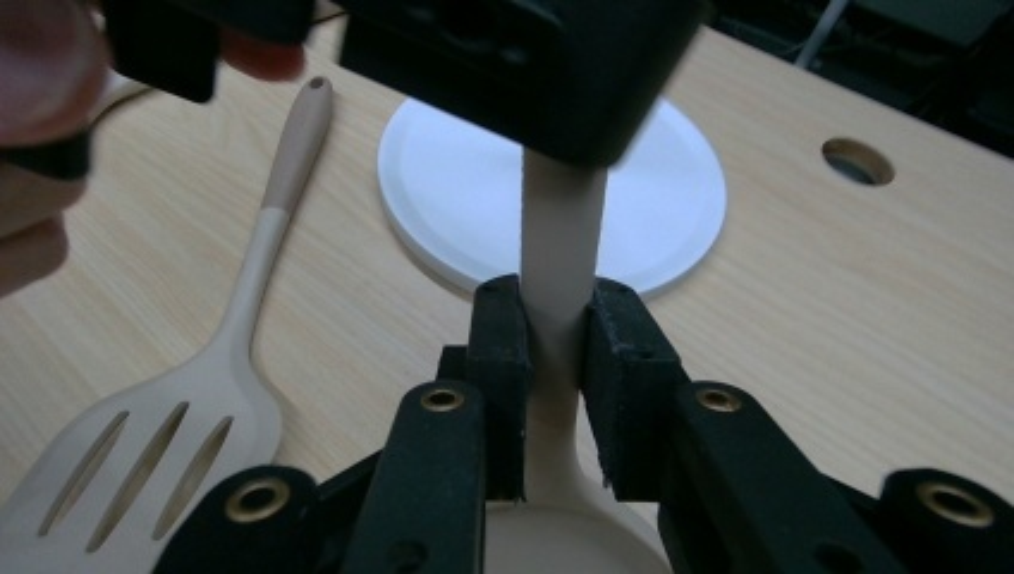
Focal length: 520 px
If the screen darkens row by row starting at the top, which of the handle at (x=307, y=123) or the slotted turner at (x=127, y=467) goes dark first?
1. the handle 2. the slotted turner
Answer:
1
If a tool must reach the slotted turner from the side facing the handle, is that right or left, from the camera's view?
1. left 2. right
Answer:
2
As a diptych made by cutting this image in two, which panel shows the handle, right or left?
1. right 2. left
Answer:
2
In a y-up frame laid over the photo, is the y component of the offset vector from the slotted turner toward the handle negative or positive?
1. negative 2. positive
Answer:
2
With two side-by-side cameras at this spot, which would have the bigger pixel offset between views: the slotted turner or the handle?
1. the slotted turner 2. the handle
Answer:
1
